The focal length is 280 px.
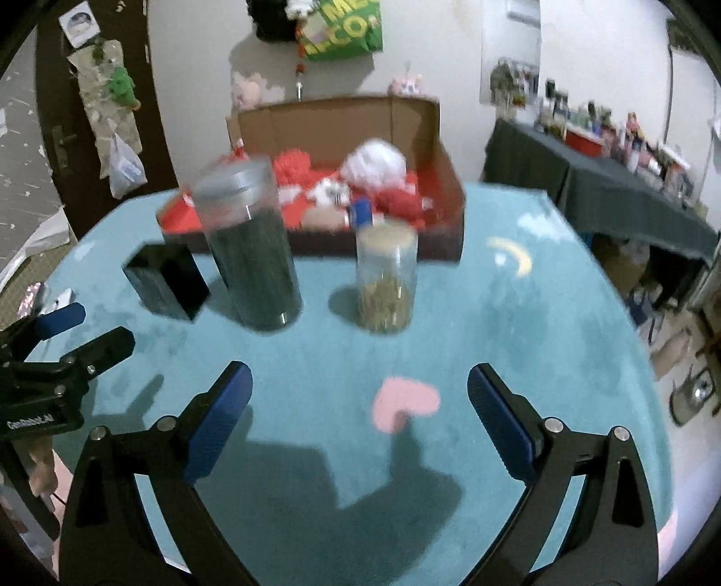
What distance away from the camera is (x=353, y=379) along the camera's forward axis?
0.187 meters

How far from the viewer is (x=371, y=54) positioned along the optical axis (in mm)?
895

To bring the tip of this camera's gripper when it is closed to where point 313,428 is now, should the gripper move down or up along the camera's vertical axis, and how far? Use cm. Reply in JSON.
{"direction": "down", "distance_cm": 5.4}

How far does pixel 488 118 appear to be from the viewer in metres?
1.011

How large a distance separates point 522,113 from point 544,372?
1230 mm

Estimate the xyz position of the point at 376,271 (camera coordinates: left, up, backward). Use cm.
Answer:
(-1.1, 1.0, -17.4)

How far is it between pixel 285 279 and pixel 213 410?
0.133 metres

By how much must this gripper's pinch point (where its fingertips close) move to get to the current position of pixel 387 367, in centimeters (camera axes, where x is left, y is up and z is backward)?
(-2.0, -2.0, -6.3)

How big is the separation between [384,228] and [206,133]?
158.6 centimetres

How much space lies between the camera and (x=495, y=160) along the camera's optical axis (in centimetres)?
105.9

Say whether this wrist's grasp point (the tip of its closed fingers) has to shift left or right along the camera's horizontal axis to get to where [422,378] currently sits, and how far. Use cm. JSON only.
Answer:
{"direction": "right", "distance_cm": 4.4}

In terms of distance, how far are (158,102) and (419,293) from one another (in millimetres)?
1850

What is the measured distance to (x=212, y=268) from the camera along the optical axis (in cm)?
28.4

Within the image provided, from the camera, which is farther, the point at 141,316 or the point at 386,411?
the point at 141,316

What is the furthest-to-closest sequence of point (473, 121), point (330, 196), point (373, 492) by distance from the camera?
point (473, 121), point (330, 196), point (373, 492)

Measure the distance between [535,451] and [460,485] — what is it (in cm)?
10.3

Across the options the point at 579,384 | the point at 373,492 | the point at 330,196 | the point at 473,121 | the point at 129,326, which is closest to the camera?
the point at 373,492

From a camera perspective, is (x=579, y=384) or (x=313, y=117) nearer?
(x=579, y=384)

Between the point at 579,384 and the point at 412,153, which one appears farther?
the point at 412,153

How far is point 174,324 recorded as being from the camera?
22.5 cm

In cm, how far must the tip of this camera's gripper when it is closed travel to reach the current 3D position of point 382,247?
7.3

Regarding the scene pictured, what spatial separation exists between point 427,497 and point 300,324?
0.161 m

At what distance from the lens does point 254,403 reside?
173 millimetres

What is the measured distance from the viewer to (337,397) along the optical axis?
0.581 ft

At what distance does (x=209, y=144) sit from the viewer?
126.6cm

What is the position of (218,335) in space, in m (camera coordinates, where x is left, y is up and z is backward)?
(0.121, -0.041, -0.217)

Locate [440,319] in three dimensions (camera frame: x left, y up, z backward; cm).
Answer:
(-6.7, -2.6, -22.2)
